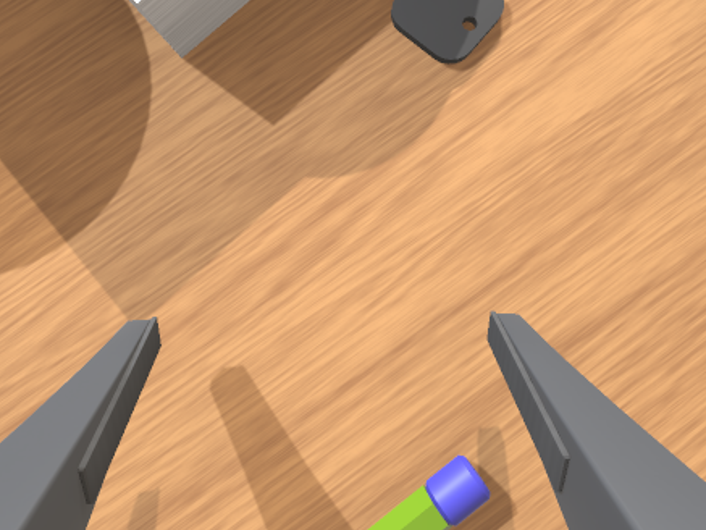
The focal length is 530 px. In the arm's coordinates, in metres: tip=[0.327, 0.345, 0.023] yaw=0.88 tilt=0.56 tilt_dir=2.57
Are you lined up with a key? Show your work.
Key: pixel (435, 2)
Spot straight below the gripper: (328, 323)
Error right in the picture ≈ 0.030 m
Error up in the picture ≈ 0.085 m
Picture right, in the arm's axes = (cos(yaw), sin(yaw)) = (cos(0.88), sin(0.88)) = (0.637, 0.771)
Picture up, in the arm's axes = (-sin(yaw), cos(yaw)) = (-0.771, 0.637)
Move = error right * picture right + error up * picture up = 0.030 * (0.637, 0.771) + 0.085 * (-0.771, 0.637) = (-0.046, 0.077) m
Goal = tip + move = (0.327, 0.345) + (-0.046, 0.077) = (0.281, 0.422) m
Distance to move = sqrt((-0.046)^2 + 0.077^2) = 0.090 m
Lined up (within 0.02 m)? 0.090 >= 0.02, so no
